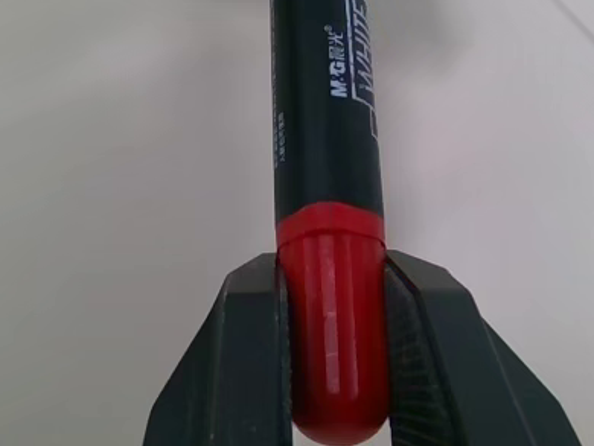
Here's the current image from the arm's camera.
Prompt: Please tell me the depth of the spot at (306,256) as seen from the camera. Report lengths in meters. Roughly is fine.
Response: 0.09m.

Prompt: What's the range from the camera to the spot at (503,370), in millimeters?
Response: 68mm.

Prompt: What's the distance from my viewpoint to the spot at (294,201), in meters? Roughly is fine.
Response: 0.09m.

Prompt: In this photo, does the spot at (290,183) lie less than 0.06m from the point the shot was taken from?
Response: No.

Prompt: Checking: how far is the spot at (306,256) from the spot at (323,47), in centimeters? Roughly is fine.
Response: 4cm.

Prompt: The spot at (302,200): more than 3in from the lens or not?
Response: Yes.

